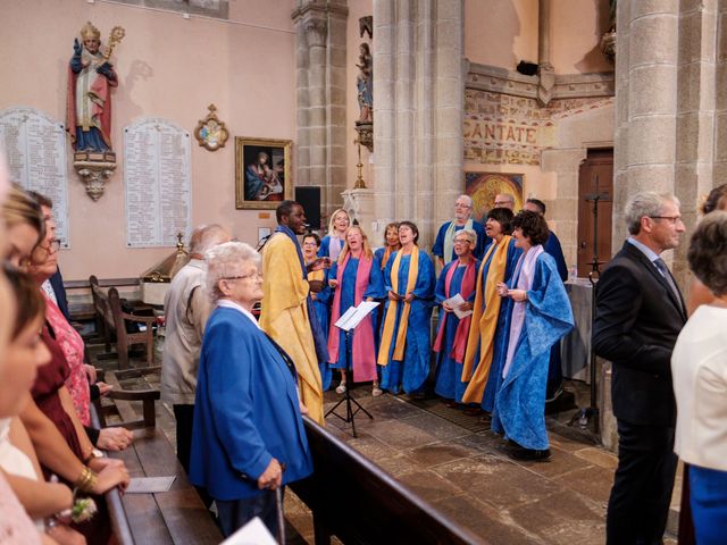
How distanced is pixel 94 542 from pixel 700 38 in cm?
425

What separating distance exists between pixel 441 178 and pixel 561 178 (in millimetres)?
2234

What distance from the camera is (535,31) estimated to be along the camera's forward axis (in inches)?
311

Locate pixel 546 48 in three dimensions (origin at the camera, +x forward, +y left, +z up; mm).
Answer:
(7871, -2346, 2869)

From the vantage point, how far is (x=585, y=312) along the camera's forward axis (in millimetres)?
5402

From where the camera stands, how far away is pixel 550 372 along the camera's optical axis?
5203mm

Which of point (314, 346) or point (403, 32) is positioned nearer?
point (314, 346)

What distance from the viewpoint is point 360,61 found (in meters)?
8.80

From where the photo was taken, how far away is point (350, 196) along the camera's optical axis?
8500 mm

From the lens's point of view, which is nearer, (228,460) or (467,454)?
(228,460)

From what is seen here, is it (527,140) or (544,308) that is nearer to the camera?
(544,308)

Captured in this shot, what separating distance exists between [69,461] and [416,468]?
2795 millimetres

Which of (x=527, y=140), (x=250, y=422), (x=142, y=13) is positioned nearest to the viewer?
(x=250, y=422)

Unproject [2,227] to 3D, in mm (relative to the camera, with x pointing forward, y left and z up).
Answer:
(774, 453, 56)

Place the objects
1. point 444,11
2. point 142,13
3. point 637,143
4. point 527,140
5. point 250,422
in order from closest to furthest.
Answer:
point 250,422 < point 637,143 < point 444,11 < point 527,140 < point 142,13

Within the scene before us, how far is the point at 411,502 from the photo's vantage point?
1889 mm

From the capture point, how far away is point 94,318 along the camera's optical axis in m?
9.25

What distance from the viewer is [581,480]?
385 cm

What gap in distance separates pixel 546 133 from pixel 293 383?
6607 mm

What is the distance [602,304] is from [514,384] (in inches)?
68.0

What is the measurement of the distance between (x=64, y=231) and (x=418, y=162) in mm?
5823

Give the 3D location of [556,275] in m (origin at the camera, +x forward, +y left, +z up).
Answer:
(4.18, -1.31, -0.02)

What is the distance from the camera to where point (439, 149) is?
662 centimetres
